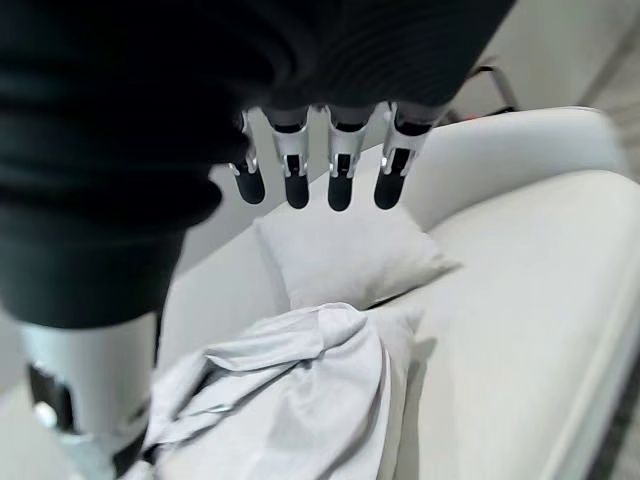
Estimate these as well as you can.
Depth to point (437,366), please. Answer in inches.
17.5 inches
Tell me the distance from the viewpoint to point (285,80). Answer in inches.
2.5 inches
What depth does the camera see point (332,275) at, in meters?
0.748 meters
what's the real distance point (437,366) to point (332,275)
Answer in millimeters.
344 millimeters
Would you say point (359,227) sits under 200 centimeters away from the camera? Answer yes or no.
yes
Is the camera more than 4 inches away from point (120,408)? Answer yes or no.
no
